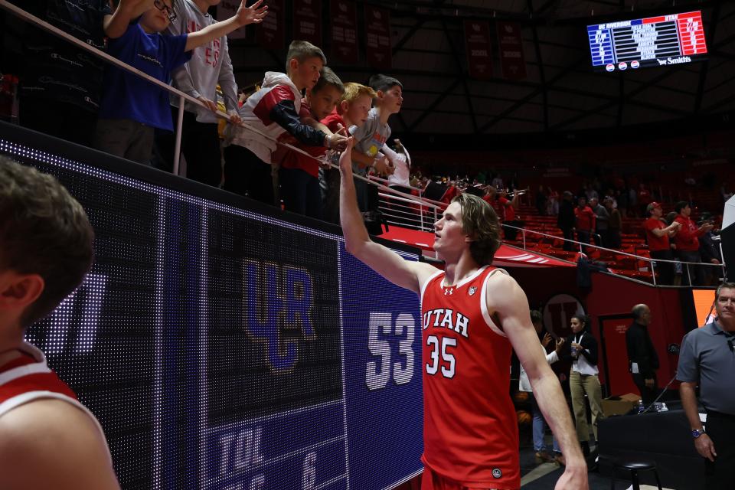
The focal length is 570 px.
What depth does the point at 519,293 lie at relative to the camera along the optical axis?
8.09 ft

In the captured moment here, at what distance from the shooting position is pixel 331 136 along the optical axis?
333 cm

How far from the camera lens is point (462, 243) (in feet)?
9.24

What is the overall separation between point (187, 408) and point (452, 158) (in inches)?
961

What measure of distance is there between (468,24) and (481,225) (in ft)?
57.6

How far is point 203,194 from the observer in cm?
276

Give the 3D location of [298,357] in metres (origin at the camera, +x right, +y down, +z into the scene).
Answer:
(-0.40, 0.66, 3.29)

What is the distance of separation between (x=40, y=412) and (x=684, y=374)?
186 inches

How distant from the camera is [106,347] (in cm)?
212

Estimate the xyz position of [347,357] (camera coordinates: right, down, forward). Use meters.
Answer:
(-0.14, 0.76, 3.83)

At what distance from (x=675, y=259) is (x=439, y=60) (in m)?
12.8

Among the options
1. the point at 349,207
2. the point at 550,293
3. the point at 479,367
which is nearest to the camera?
the point at 479,367

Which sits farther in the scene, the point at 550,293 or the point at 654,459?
the point at 550,293

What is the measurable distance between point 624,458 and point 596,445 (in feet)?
3.99

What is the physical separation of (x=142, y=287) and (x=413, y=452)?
3032mm

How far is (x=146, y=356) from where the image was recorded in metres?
2.30

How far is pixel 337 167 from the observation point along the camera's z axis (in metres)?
4.51

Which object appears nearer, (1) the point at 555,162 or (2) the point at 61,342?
(2) the point at 61,342

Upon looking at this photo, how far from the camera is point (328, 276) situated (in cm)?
375

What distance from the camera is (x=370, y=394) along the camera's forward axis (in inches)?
160

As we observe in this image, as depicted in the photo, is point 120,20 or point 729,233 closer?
point 120,20

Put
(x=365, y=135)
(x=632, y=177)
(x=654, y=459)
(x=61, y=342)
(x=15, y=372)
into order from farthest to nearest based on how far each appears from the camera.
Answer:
(x=632, y=177), (x=654, y=459), (x=365, y=135), (x=61, y=342), (x=15, y=372)

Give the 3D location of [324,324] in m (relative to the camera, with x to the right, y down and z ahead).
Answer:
(-0.28, 0.50, 3.61)
